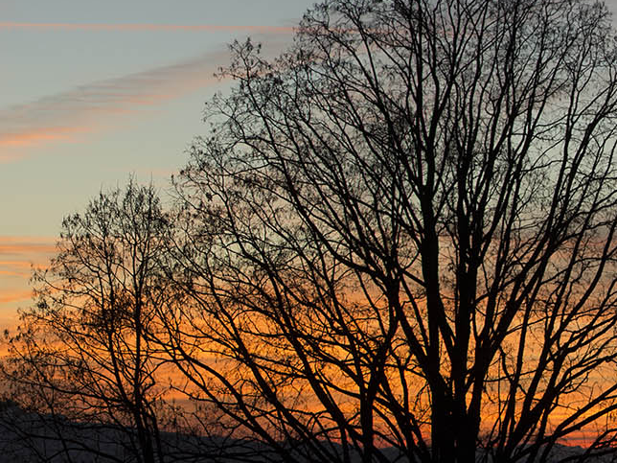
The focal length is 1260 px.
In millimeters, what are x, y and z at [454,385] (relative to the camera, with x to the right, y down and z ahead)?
(2807, 2983, 24748)

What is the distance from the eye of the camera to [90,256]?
43.5m

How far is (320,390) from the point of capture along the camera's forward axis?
25047mm

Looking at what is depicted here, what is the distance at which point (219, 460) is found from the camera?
24682 mm

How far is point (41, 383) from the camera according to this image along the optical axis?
133 ft

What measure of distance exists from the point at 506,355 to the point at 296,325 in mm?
4200

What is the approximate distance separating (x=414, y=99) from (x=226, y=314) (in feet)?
19.7

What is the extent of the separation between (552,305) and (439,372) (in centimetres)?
281

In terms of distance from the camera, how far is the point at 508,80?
26.5 m

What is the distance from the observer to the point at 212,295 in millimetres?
26056

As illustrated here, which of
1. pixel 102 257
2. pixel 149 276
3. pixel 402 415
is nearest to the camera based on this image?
pixel 402 415

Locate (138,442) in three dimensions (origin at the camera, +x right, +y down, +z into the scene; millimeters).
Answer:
(-5353, 6642, 39471)

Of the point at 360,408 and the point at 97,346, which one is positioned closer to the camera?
the point at 360,408

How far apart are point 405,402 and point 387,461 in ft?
5.13

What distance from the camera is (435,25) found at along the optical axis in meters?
26.7

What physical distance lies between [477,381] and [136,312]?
1309cm

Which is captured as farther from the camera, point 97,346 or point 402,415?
point 97,346

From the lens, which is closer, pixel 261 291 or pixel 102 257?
pixel 261 291

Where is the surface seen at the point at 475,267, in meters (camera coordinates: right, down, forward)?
(3.27, 0.72, 25.18)

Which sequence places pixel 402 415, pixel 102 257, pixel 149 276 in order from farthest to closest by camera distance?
1. pixel 102 257
2. pixel 149 276
3. pixel 402 415

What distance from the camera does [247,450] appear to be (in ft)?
82.8

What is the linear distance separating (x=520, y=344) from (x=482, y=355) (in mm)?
976

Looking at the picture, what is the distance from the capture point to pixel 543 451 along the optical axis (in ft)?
83.4
